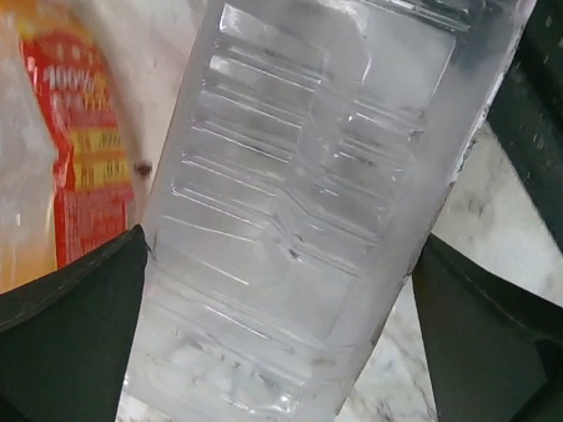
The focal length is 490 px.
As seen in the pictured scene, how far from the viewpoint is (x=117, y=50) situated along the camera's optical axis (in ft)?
0.714

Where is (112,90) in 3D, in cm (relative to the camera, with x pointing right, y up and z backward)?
(-7.7, 5.5, -22.3)

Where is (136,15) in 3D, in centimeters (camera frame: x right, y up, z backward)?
(-6.3, 8.5, -21.1)

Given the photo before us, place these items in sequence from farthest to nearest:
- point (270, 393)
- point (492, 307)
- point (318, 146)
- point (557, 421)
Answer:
1. point (270, 393)
2. point (318, 146)
3. point (492, 307)
4. point (557, 421)

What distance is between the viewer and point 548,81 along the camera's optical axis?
17.4cm

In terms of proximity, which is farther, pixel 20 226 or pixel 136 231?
pixel 20 226

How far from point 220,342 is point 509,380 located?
10.0 centimetres

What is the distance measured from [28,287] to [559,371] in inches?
3.80

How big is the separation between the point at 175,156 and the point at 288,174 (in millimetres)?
36

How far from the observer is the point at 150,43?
212mm

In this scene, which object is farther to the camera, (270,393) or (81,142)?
(81,142)

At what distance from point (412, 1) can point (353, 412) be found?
18.4 cm

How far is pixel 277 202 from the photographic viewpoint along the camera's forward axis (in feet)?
0.482

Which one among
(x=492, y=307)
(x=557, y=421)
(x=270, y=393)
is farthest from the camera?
(x=270, y=393)

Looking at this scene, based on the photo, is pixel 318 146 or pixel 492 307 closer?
pixel 492 307

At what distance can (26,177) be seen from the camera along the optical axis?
0.607 feet

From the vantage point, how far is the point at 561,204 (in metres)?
0.183

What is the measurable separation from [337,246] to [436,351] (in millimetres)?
40

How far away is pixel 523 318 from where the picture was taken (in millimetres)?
83

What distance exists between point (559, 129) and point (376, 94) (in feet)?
0.292

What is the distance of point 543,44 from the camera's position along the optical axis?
0.560 ft

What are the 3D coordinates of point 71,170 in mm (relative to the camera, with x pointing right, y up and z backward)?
(-78, 15, -183)

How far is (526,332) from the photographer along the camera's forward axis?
7.5 cm
